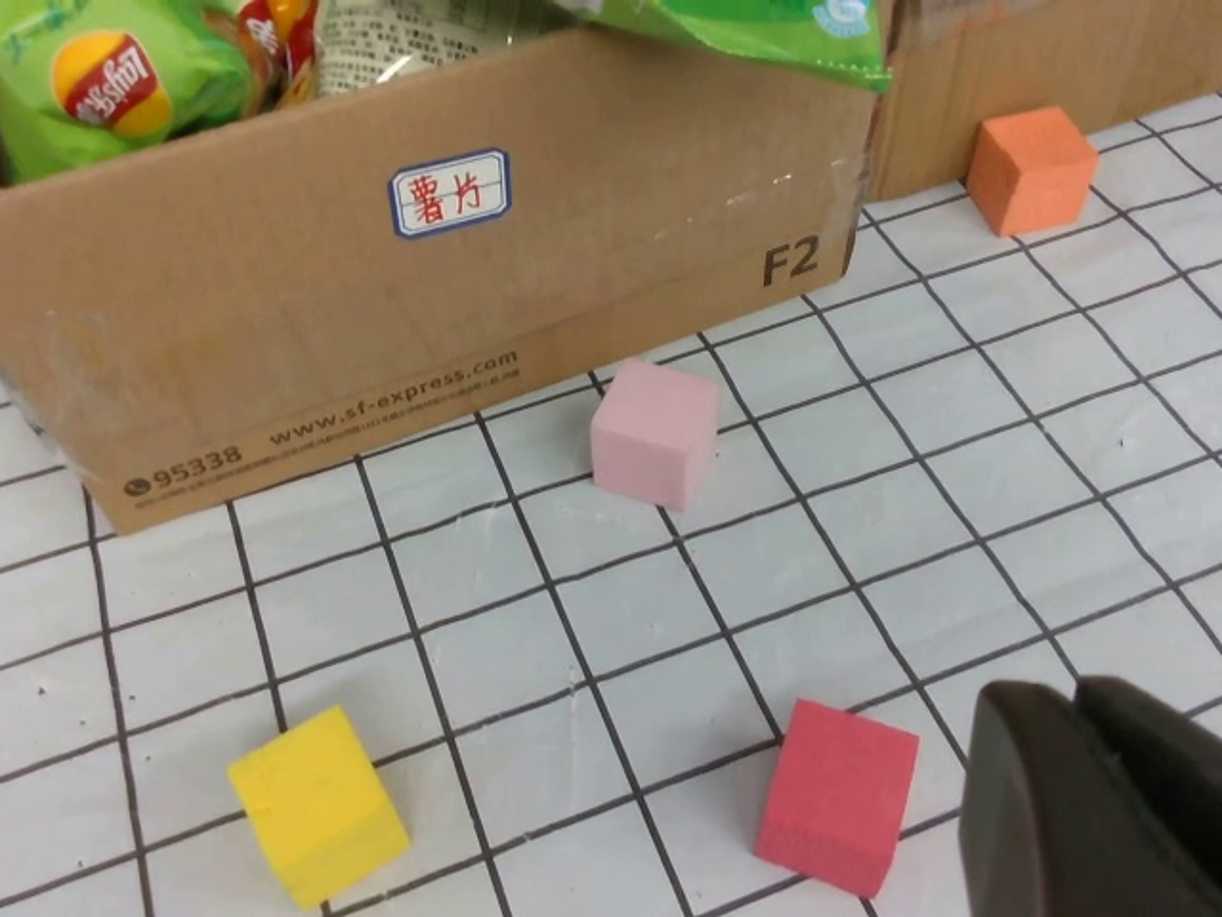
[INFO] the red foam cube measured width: 3.6 centimetres
